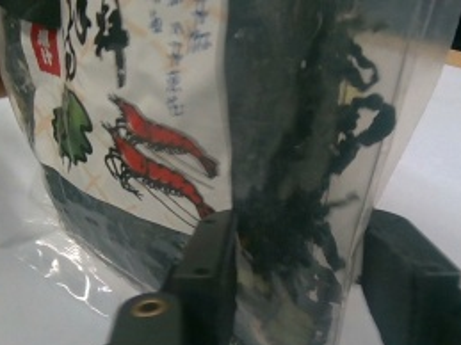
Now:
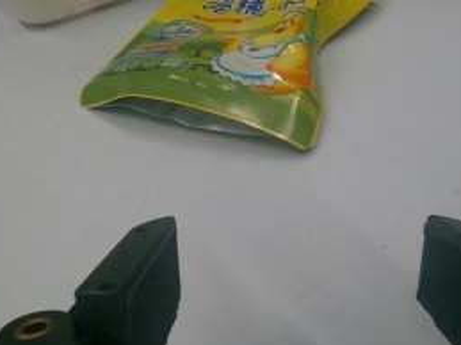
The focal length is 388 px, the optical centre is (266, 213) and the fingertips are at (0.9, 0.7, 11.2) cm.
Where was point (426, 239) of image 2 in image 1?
[381, 335]
